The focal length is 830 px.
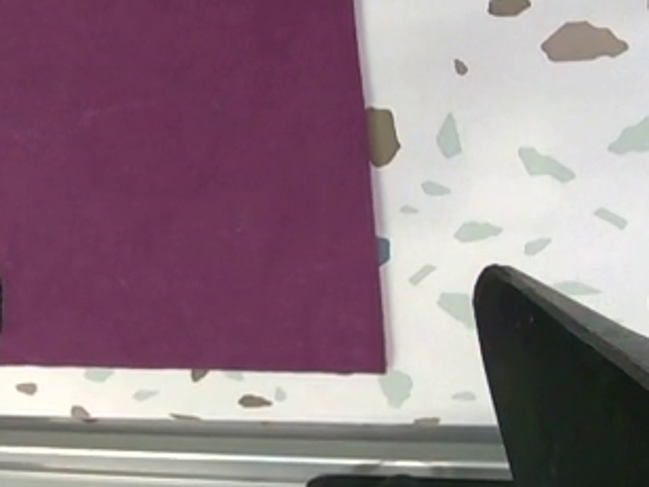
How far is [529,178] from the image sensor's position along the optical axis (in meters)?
0.25

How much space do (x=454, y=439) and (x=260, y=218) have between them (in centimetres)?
12.6

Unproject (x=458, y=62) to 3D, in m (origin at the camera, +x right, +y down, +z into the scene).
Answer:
(0.036, -0.050, 0.228)

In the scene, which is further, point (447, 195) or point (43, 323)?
point (43, 323)

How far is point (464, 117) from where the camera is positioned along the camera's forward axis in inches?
9.39

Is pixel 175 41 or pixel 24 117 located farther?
pixel 24 117

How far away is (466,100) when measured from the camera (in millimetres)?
235

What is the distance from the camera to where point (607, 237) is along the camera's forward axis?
0.26 metres

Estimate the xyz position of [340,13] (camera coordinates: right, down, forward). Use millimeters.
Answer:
(4, -62, 220)

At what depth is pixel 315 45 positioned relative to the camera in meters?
0.23

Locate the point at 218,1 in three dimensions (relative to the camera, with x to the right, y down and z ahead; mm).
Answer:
(-29, -66, 220)

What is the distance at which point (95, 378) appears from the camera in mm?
332

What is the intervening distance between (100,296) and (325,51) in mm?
130

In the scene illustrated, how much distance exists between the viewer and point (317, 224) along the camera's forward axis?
10.51 inches

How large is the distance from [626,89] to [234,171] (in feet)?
0.38

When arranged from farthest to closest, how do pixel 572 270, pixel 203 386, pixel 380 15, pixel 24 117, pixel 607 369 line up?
pixel 203 386, pixel 572 270, pixel 24 117, pixel 380 15, pixel 607 369

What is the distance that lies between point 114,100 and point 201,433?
160 mm

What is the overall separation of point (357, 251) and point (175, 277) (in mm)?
65

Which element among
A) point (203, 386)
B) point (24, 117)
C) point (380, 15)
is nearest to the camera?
point (380, 15)

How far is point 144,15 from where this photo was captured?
0.738 ft

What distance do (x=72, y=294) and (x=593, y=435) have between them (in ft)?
0.76

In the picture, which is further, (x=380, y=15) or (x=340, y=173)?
(x=340, y=173)

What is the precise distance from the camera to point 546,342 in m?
0.12
